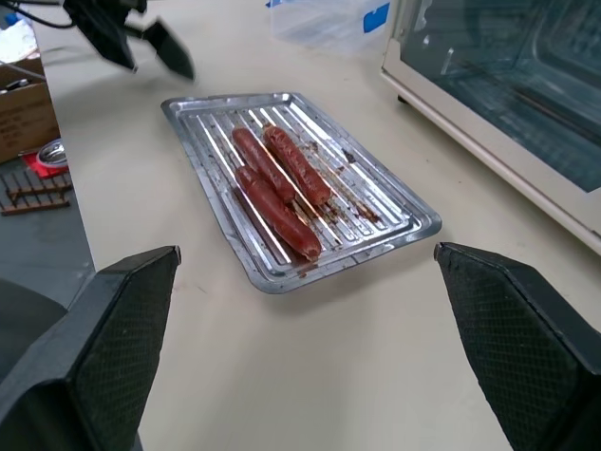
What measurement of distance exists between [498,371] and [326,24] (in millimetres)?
512

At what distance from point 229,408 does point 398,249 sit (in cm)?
14.0

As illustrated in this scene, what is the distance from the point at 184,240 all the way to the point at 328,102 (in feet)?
0.773

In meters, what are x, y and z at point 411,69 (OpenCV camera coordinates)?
(0.106, -0.149, 0.360)

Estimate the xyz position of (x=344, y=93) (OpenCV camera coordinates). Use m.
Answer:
(0.048, -0.146, 0.415)

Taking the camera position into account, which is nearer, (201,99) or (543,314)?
(543,314)

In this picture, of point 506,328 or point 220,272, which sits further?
point 220,272

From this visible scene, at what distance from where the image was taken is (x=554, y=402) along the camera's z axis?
0.062 meters

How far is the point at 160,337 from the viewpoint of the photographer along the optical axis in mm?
88

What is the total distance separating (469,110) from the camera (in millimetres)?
316

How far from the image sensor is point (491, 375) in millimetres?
78

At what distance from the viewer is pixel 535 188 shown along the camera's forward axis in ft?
0.922

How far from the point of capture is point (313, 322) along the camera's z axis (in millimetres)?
204

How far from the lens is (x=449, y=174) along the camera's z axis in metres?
0.310

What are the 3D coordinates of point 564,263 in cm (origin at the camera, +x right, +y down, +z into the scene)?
(17.0, 2.4, 24.3)

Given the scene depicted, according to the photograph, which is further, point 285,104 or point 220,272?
point 285,104

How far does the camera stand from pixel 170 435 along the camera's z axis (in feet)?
0.518

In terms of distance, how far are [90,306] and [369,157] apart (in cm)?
28.5

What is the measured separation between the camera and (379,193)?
288 millimetres

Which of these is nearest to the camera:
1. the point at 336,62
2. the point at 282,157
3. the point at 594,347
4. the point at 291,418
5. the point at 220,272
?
the point at 594,347

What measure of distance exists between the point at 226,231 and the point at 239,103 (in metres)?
0.179

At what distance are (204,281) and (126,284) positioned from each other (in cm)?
15.1

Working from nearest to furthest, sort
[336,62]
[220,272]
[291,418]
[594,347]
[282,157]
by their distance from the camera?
[594,347]
[291,418]
[220,272]
[282,157]
[336,62]
